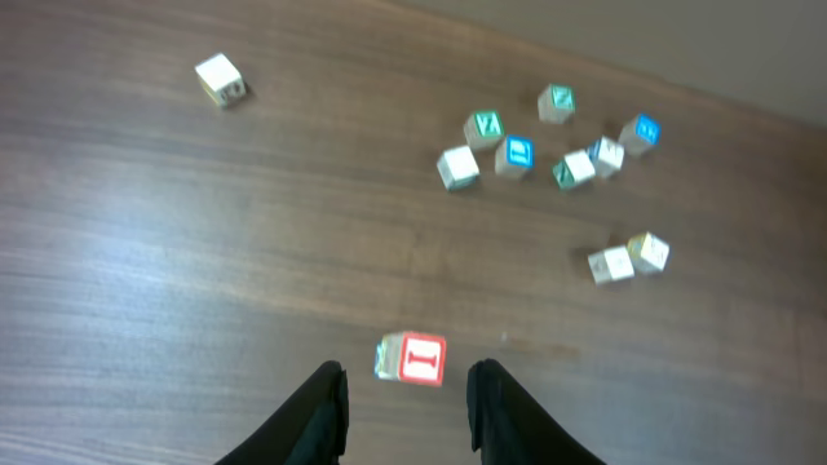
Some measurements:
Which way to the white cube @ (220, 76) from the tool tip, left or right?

left

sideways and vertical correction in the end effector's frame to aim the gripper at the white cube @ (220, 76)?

left: 18.5 cm; up: 3.2 cm

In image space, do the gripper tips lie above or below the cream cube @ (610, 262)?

below

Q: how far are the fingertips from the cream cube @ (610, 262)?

39.2 cm

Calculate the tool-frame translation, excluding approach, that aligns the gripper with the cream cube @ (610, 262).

right: 20.2 cm; down: 14.4 cm

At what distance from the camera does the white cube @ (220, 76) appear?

39.7 cm

